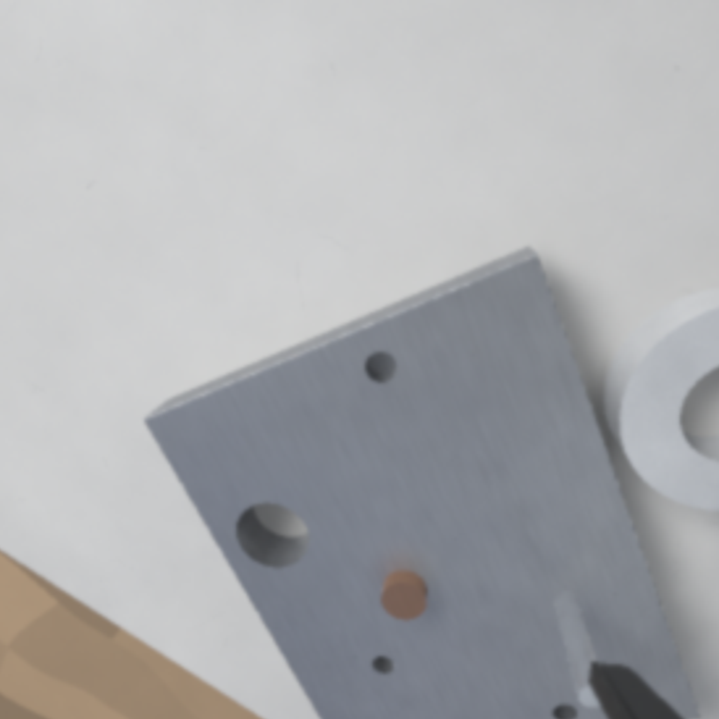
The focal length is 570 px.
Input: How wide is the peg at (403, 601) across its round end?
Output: 1.6 cm
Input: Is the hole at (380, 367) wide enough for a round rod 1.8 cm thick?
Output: no
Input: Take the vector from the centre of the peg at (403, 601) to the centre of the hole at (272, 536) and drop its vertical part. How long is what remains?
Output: 5.0 cm
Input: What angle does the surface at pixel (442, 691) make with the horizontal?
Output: 0 deg
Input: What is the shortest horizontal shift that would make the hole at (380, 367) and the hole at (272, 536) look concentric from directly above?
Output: 7.4 cm
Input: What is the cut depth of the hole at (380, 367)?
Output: 0.8 cm
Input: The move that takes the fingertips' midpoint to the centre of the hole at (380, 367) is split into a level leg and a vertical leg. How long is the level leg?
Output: 2.3 cm
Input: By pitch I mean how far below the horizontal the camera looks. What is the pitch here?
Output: 71 deg
